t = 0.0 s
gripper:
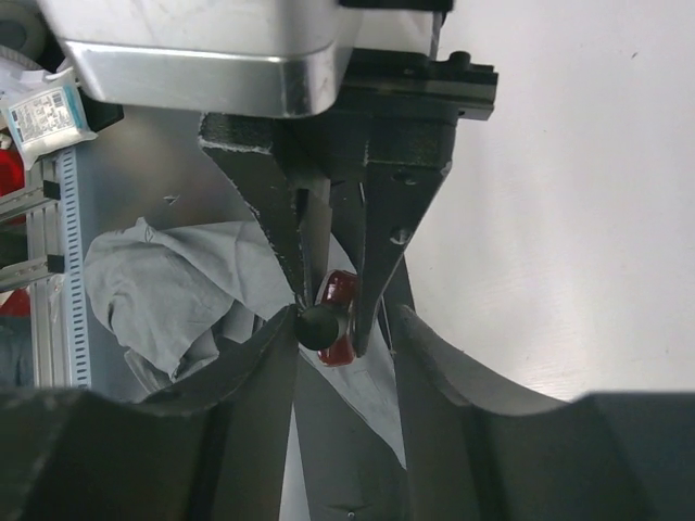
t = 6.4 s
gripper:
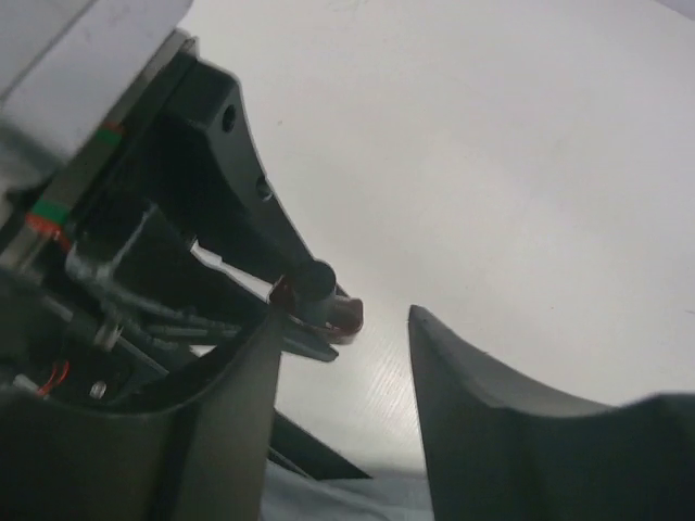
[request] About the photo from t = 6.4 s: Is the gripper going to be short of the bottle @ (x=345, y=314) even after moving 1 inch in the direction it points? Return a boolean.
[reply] False
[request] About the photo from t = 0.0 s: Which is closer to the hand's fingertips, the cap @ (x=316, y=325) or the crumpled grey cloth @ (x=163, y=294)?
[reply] My pick is the cap.
